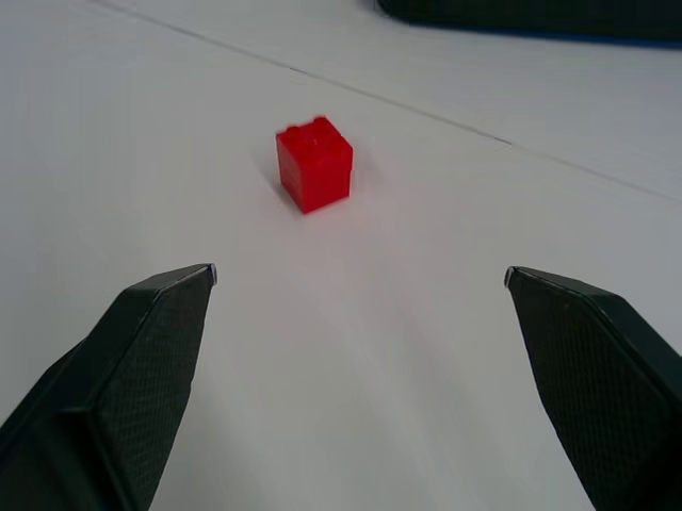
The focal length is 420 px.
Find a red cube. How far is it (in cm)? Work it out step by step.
Location: (313, 163)
Endpoints: (300, 125), (332, 204)
Size in pixels = √((332 - 300)² + (204 - 125)²) = 85 px
Real size ≈ 4.9 cm
Depth = focal length × real size / size in pixels = 420 × 4.9 / 85 = 24.2 cm
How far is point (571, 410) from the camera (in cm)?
7.3
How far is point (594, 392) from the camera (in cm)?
6.8
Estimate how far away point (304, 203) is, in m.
0.242
